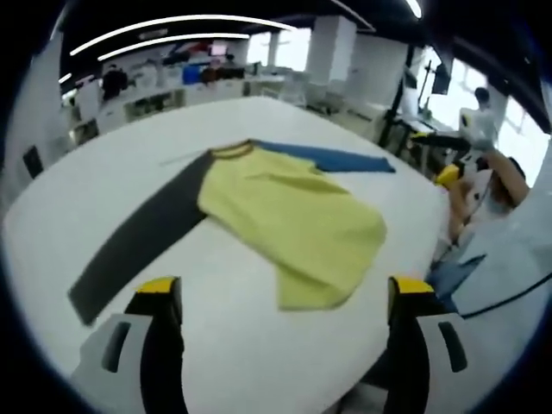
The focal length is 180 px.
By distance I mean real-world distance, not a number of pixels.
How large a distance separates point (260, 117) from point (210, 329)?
73.2 centimetres

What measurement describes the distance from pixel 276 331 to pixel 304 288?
6.8 centimetres

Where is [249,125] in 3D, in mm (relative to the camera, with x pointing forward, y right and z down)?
(620, -121, -278)

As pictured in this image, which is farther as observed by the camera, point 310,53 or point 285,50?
point 285,50

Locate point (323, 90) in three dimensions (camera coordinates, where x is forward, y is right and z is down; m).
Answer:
(2.965, 0.776, -2.124)

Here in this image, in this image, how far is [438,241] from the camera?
305 mm

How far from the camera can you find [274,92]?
76.27 inches

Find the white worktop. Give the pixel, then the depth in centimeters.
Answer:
(241, 345), 15.5 centimeters

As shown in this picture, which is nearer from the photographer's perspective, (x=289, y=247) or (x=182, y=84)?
(x=289, y=247)

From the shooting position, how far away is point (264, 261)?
24.4 centimetres

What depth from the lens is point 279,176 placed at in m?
0.382

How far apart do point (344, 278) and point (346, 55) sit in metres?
4.620

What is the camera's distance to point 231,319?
17.7cm

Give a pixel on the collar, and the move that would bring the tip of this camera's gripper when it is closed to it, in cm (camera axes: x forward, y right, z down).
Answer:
[231, 150], offset (32.9, -13.2, -18.5)

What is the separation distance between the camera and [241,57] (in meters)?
4.024

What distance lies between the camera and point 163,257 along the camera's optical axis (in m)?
0.218

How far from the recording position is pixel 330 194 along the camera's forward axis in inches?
14.13

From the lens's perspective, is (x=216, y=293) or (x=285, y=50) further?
(x=285, y=50)

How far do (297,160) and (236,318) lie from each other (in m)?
0.366
